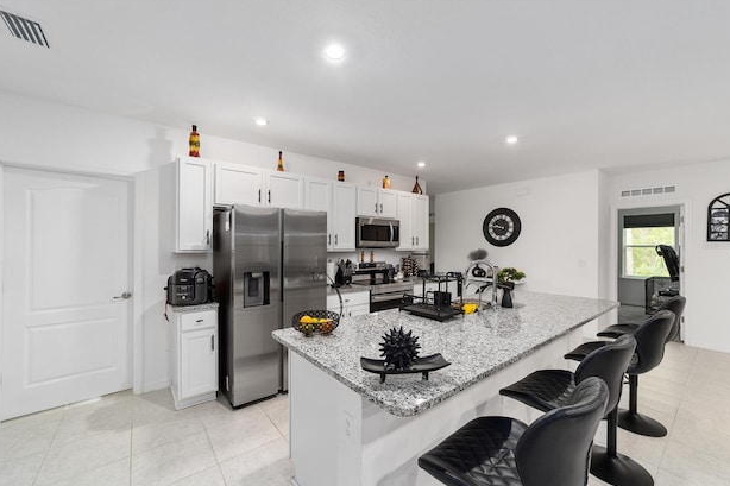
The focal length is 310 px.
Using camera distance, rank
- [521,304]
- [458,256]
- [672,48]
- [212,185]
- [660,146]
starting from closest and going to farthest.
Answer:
[672,48] → [521,304] → [212,185] → [660,146] → [458,256]

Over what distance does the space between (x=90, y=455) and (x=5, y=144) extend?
8.05 ft

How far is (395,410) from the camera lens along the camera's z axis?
97 centimetres

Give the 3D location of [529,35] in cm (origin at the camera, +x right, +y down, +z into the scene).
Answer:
(92, -116, 175)

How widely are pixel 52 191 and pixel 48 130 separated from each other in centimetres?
51

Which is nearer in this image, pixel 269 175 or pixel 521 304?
pixel 521 304

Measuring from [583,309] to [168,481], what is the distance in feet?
10.0

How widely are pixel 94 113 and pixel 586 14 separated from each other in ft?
12.3

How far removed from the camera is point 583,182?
4875 mm

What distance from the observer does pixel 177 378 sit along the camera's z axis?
8.92 feet

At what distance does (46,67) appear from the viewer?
2131 millimetres

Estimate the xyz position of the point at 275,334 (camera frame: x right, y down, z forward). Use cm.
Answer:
(-52, 53, 181)

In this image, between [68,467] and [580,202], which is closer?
[68,467]

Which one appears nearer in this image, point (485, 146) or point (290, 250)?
point (290, 250)

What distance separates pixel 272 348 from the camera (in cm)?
298

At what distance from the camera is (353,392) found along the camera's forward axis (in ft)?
4.03

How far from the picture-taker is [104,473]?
6.44 ft

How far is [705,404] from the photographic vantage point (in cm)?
286

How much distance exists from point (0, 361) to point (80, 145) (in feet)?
6.15

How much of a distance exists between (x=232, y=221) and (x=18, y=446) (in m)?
2.15

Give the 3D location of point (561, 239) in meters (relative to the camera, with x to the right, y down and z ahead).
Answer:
(3.22, -0.06, 5.12)

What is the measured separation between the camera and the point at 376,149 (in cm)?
383

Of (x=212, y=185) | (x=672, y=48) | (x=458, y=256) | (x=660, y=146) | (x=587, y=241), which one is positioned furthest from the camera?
(x=458, y=256)
